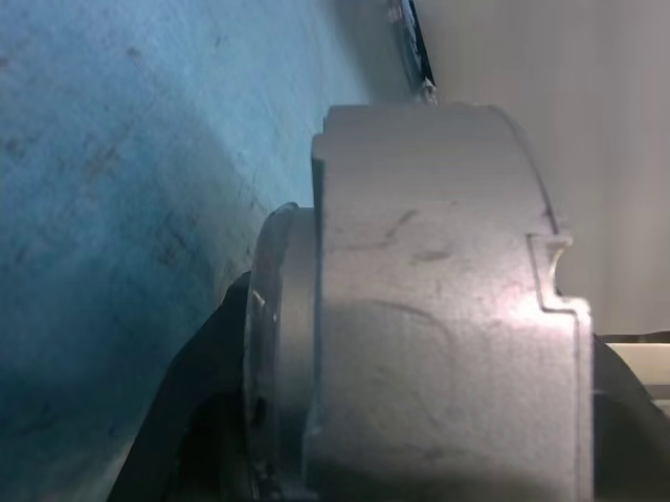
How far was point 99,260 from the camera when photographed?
0.086 meters

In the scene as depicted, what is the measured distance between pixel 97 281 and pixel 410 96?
1.355ft

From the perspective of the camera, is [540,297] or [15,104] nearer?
[540,297]

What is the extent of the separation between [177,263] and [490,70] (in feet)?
1.508

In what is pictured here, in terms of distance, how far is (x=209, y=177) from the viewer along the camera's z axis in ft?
0.406

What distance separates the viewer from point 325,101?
220 mm

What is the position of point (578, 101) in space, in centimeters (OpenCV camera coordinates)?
(27.1, -16.8, 45.4)

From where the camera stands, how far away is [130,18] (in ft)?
0.344

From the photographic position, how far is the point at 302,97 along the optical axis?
0.194 meters

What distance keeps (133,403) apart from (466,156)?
8.2cm

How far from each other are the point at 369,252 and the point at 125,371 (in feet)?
0.210

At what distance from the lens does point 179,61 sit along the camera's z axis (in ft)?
0.393

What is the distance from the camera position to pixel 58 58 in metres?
0.086

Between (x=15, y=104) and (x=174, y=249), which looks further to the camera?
(x=174, y=249)

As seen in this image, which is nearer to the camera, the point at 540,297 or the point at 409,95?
the point at 540,297

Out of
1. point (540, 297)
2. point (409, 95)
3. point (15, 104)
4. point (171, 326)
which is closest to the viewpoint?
point (540, 297)

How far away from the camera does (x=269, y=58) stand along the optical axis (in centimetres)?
17.2

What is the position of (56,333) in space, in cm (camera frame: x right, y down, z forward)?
(-5.2, 1.5, 7.6)

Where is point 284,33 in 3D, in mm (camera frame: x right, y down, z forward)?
(-24, -101, 189)

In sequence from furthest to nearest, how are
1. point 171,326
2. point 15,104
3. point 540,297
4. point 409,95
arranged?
point 409,95
point 171,326
point 15,104
point 540,297

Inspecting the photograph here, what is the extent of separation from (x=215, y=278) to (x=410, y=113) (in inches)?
2.97

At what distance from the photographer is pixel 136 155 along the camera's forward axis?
3.94 inches
